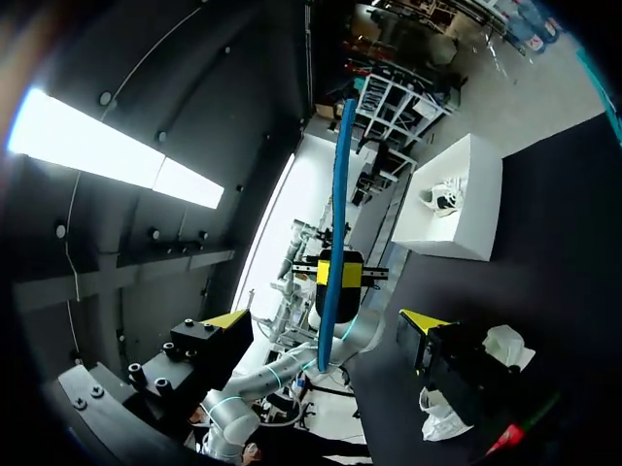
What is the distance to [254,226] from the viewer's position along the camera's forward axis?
15.637 feet

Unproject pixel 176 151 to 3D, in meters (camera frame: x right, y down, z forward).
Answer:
(-2.021, -1.181, 2.035)

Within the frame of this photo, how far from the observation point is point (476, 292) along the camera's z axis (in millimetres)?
383

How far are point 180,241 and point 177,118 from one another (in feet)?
6.88

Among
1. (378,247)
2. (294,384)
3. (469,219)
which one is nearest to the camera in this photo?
(469,219)

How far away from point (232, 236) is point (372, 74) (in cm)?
459.1

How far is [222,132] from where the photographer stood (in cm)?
281.5

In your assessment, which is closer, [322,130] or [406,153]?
[406,153]

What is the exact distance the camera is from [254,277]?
4848 mm

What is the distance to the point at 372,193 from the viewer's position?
158.64 inches

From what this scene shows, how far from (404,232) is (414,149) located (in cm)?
378.5

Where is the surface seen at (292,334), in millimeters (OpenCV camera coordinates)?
(-358, 1023, 1996)

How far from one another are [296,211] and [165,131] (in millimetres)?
3496

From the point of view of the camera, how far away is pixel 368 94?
280.7cm

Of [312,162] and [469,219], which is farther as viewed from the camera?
[312,162]

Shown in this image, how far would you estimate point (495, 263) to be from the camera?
1.162 feet

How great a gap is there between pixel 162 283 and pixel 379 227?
11.886 feet

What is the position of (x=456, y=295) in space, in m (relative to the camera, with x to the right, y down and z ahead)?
(0.353, 0.153, 0.455)

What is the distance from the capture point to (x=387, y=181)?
407.0cm

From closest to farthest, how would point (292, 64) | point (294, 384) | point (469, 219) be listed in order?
1. point (469, 219)
2. point (294, 384)
3. point (292, 64)

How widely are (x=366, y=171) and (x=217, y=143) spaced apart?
2730mm

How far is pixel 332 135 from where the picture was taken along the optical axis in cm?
472.0

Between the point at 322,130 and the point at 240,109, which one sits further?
the point at 322,130
